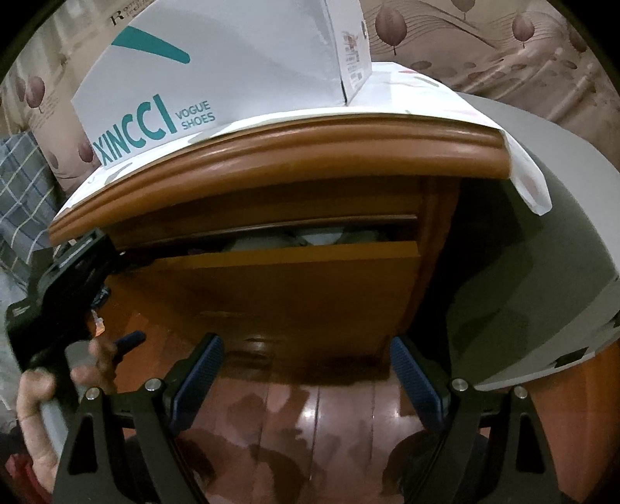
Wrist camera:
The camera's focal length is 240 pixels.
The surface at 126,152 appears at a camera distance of 161 mm.
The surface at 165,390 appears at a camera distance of 68 mm.
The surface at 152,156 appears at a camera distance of 130 mm.
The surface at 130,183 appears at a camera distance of 123 mm.
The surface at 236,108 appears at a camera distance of 107 mm.
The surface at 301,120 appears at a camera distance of 97 mm.
